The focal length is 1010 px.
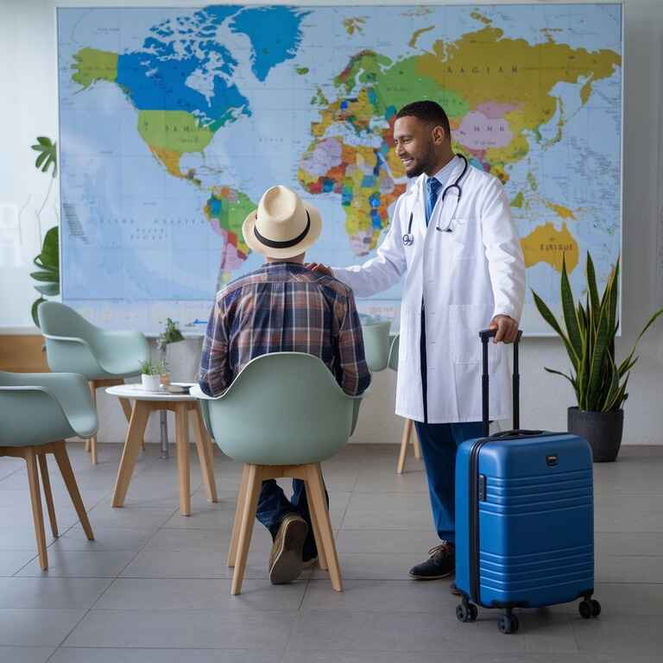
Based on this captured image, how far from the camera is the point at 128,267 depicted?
249 inches

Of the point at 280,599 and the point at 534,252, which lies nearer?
the point at 280,599

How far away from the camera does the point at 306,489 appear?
3.60 metres

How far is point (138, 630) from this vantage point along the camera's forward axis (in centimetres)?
306

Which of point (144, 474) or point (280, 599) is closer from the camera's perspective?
point (280, 599)

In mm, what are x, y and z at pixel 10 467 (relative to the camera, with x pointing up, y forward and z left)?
(-770, 5746, 1816)

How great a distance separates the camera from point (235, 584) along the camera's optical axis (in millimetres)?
3385

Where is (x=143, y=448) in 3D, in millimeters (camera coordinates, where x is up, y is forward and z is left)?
(-729, 6320, 1170)

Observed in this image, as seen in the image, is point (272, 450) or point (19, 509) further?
point (19, 509)

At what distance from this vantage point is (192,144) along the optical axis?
6254 mm

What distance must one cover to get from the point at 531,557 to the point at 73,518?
2.33 m

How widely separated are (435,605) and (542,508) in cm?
57

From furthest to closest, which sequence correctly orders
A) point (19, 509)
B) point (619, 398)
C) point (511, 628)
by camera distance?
point (619, 398), point (19, 509), point (511, 628)

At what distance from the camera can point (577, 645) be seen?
2.89 m

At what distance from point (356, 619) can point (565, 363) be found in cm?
353

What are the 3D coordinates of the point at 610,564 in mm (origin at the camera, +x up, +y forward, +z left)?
(-857, 3738, -1029)

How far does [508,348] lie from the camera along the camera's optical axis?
601 centimetres

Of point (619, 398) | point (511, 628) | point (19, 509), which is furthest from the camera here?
point (619, 398)

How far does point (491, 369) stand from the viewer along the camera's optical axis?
11.3ft

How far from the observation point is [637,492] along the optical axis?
5.02 m

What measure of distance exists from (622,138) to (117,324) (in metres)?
3.28

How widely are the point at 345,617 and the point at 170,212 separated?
3697mm

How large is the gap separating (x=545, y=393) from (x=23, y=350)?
341cm
